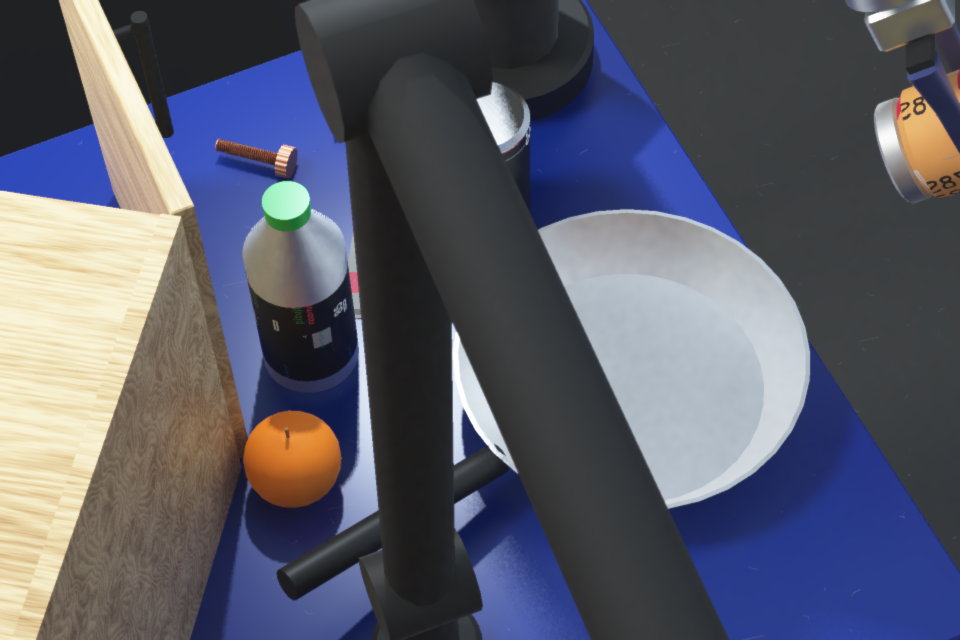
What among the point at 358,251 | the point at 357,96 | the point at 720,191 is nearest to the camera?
the point at 357,96

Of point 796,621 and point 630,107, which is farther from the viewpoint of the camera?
point 630,107

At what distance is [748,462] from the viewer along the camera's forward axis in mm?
1358

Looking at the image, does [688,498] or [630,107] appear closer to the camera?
[688,498]

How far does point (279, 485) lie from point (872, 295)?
136.9 cm

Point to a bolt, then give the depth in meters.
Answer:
(278,159), 1.513 meters

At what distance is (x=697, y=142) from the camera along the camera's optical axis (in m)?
2.689

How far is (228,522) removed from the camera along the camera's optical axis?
1.374m

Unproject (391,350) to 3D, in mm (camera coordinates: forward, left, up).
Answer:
(923, 40, -14)

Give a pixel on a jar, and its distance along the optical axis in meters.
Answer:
(917,146), 1.277 meters

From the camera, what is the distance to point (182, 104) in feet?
5.158

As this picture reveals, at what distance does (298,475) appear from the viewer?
133.5 cm

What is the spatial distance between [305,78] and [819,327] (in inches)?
43.70

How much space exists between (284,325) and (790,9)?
5.290 feet

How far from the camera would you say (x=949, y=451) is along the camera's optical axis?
95.59 inches

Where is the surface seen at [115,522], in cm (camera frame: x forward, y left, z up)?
(112.2, 19.9, -11.0)

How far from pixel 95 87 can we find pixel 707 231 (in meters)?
0.432

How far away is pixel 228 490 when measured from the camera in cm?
137.0

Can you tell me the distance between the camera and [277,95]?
5.167 feet
